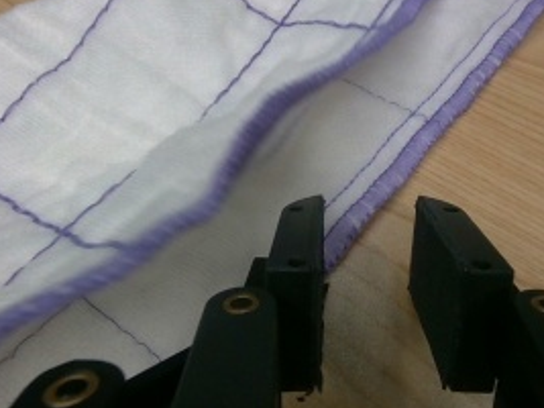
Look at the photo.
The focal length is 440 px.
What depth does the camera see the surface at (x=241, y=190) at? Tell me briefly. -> Its depth is about 12.5 cm.
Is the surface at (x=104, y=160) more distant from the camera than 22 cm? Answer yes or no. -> No.
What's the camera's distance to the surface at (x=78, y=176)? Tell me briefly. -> Its depth is about 13.2 cm.
